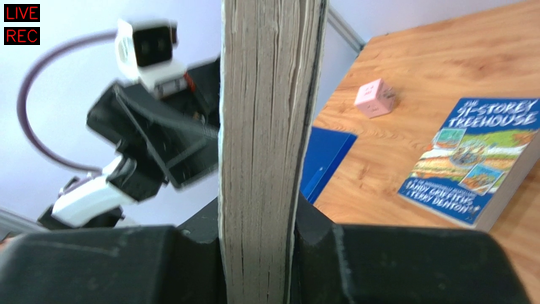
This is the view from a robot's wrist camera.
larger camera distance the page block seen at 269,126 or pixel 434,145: Pixel 434,145
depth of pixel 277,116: 6.5 cm
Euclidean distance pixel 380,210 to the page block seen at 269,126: 48.7 cm
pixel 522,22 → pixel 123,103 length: 64.5 cm
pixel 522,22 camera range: 47.2 cm
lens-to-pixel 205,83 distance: 29.3 cm
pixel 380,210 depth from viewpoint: 49.2 cm
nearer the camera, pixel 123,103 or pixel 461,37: Pixel 123,103
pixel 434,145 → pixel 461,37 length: 28.8 cm
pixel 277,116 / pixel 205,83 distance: 24.7 cm
